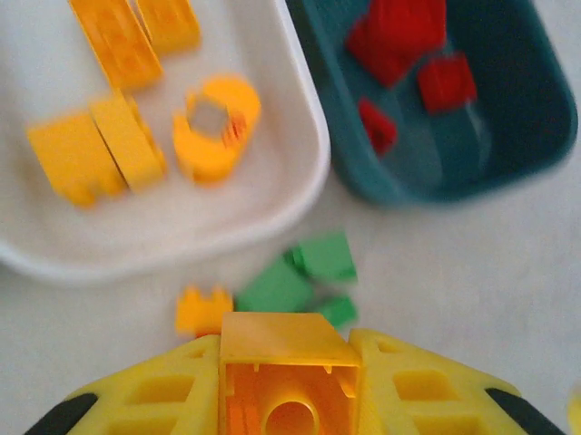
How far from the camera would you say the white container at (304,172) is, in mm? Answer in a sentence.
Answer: The z-distance from the camera to the white container at (304,172) is 181 millimeters.
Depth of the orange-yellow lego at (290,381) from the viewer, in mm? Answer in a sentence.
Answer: The estimated depth of the orange-yellow lego at (290,381) from the camera is 76 millimeters.
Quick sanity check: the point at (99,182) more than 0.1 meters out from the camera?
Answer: yes
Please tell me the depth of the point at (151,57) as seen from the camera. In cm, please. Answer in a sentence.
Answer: The estimated depth of the point at (151,57) from the camera is 20.9 centimeters.
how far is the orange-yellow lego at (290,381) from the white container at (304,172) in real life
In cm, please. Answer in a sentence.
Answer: Going straight from the white container at (304,172) to the orange-yellow lego at (290,381) covers 12.1 centimeters.
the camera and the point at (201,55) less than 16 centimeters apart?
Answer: no
